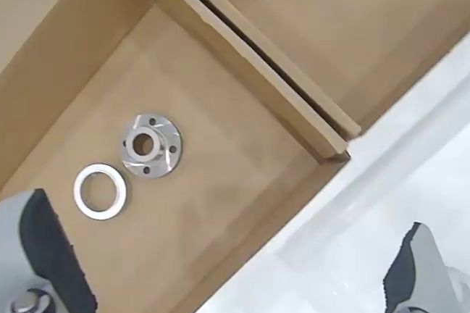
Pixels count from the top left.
### narrower than 0.11 meters, the round metal flange at (149, 150)?
Yes

